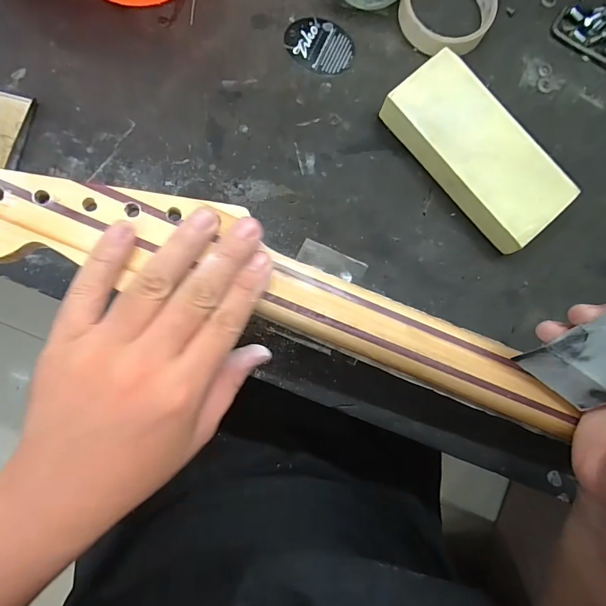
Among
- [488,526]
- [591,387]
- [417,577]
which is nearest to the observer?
[591,387]

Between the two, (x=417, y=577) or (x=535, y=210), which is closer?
(x=417, y=577)

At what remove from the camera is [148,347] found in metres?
0.195

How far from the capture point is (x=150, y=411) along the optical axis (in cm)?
18.9

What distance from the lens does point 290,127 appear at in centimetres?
33.7

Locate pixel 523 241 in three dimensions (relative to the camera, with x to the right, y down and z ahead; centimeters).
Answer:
(18.2, -5.0, 30.7)

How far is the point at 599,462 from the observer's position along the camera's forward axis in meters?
0.234

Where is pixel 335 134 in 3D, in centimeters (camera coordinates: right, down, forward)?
(3.0, -15.3, 33.8)

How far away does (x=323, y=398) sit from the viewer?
1.042 feet

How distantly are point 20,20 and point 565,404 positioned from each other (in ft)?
1.783

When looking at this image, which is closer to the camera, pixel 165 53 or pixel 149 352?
pixel 149 352

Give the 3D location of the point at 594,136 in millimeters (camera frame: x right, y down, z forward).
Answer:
(274, -157, 349)

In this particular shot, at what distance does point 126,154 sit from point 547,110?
0.391 m

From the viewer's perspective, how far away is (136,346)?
19.4 centimetres

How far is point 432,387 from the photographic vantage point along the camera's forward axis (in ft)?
0.896

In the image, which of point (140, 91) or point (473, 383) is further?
point (140, 91)

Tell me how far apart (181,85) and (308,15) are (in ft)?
0.446

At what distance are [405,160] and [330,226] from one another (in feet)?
0.305

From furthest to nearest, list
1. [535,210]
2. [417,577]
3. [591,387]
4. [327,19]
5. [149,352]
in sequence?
[327,19], [535,210], [417,577], [591,387], [149,352]

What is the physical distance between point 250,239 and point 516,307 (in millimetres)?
249

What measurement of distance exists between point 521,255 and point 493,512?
3.300 ft

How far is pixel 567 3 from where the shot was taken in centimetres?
36.3

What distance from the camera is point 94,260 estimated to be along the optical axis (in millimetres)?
205
